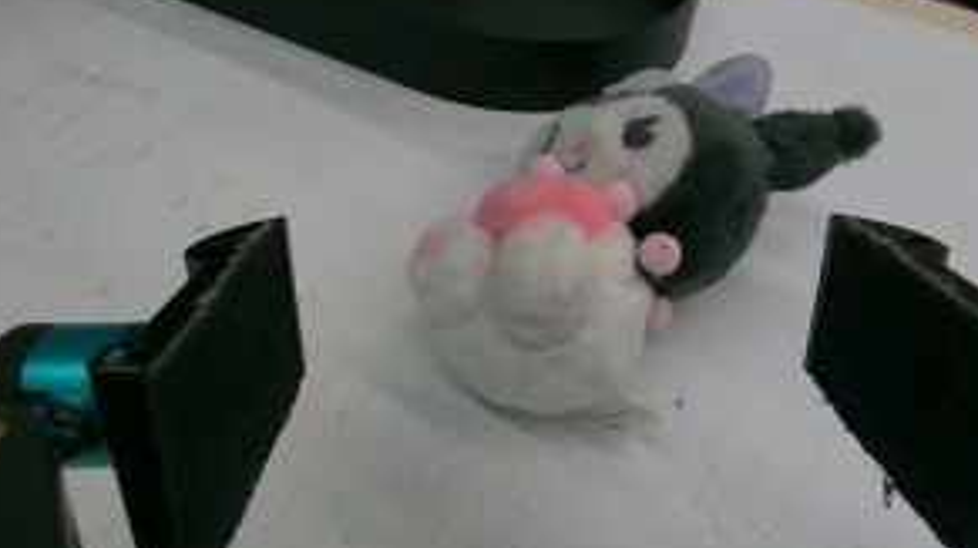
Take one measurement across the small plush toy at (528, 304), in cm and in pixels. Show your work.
Actual size ≈ 5.3 cm
Endpoints: (496, 403), (570, 179)
Size in the image = sqrt((570 - 496)^2 + (403 - 179)^2) = 236 px
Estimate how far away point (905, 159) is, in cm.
26.4
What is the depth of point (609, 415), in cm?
18.5
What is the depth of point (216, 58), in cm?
28.1
